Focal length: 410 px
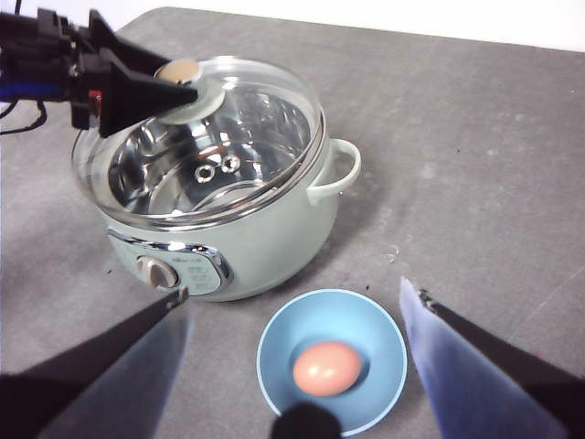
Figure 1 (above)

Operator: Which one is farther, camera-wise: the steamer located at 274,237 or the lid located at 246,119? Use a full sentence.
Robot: In this photo, of the steamer located at 274,237 and the lid located at 246,119, the more distant one is the lid.
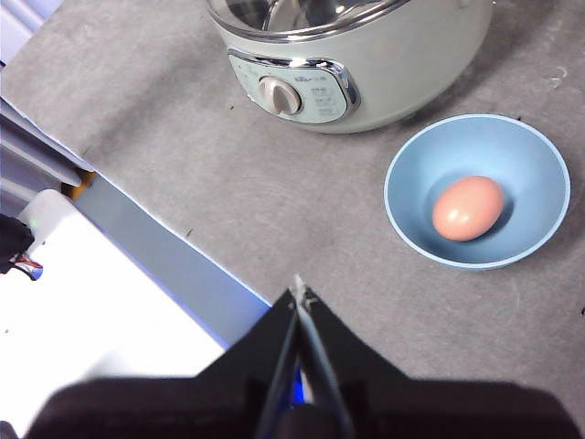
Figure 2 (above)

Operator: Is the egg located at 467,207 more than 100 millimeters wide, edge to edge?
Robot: no
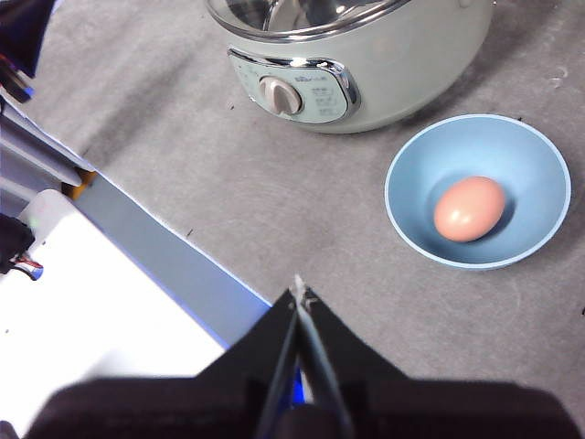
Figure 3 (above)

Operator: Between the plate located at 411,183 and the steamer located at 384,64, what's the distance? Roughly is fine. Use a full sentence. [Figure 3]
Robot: The actual distance between the plate located at 411,183 and the steamer located at 384,64 is close to 95 millimeters.
